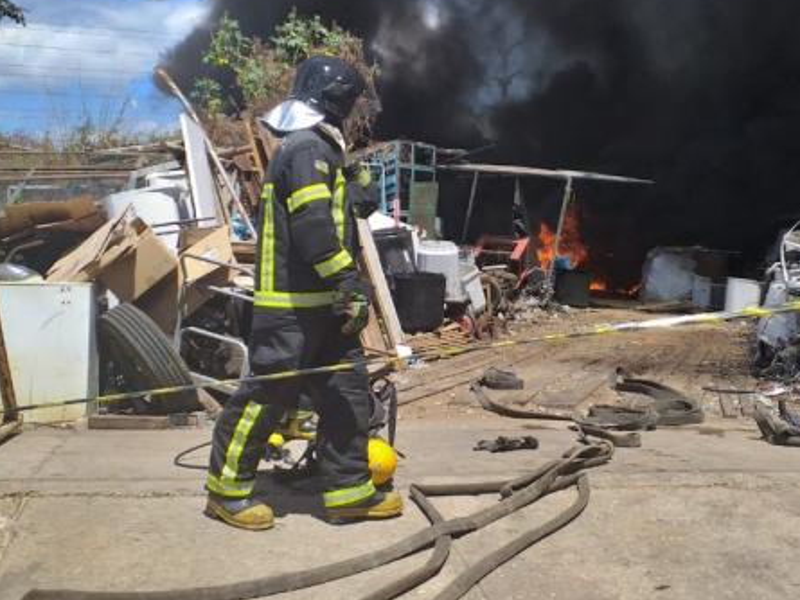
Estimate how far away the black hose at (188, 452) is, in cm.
413.3
